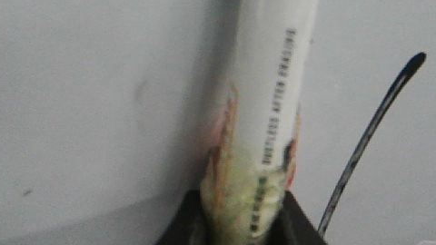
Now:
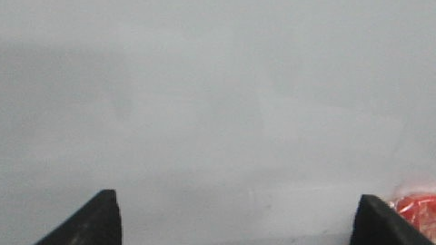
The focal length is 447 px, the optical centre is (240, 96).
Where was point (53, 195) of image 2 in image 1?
out of view
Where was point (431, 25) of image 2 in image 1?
out of view
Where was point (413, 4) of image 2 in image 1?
out of view
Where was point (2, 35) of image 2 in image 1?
out of view
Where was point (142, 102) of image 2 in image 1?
out of view
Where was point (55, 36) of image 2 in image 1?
out of view
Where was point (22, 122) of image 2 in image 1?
out of view
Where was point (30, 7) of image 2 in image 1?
out of view
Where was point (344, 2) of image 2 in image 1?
out of view
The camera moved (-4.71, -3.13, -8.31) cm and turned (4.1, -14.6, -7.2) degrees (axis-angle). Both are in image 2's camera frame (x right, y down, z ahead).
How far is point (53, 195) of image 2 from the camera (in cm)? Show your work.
Same point in image 1: out of view, so can't triangulate
Depth by eye ≈ 15.1 cm
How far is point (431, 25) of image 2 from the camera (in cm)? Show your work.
Same point in image 1: out of view, so can't triangulate
Depth by eye ≈ 13.5 cm
